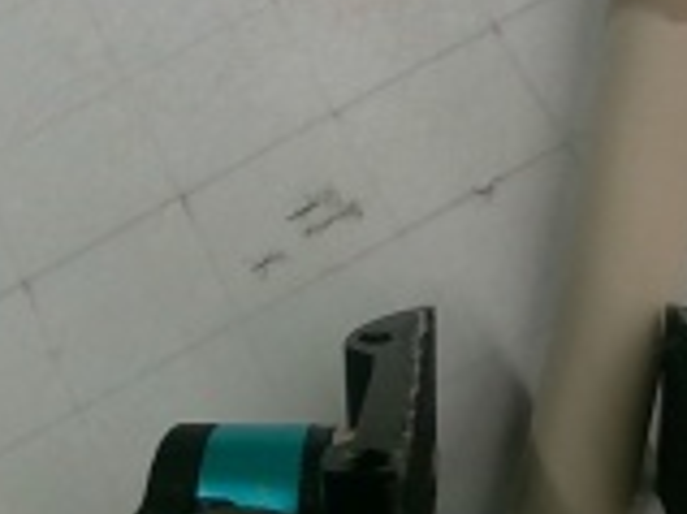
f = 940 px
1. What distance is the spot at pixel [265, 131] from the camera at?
Maybe 0.128 metres.
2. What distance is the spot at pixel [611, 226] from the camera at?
Maybe 0.097 metres.
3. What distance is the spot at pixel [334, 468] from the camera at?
Maybe 0.066 metres.
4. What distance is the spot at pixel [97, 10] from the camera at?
Maybe 0.140 metres.
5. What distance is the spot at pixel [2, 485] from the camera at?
Maybe 0.120 metres.
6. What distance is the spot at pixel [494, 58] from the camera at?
Maybe 0.124 metres.
